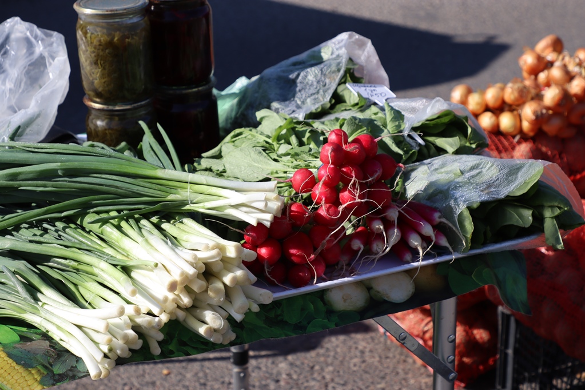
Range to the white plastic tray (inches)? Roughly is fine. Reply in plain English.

Approximately 42 inches.

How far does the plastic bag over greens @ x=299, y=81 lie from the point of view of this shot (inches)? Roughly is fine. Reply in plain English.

Estimated at 53 inches.

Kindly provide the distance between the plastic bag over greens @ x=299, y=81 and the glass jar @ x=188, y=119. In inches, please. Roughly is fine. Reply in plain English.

7 inches

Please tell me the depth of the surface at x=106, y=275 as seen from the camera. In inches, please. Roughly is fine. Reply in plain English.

The surface at x=106, y=275 sits about 38 inches away.

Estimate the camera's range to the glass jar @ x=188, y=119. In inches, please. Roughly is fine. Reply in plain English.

50 inches or so.

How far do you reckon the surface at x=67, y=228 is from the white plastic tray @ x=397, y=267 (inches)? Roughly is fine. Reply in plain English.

15 inches or so.

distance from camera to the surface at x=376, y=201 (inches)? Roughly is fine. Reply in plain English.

The camera is 42 inches from the surface at x=376, y=201.

